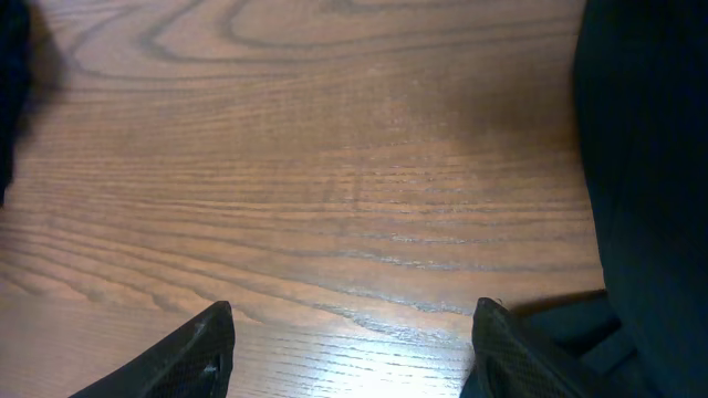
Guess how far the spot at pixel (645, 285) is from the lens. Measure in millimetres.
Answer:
roughly 177 millimetres
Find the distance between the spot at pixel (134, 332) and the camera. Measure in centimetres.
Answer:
roughly 30.4 centimetres
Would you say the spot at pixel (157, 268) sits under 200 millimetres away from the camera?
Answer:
no
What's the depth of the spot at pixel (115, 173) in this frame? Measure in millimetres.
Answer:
roughly 334 millimetres
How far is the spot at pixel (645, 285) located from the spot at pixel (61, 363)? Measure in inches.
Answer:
roughly 18.0 inches
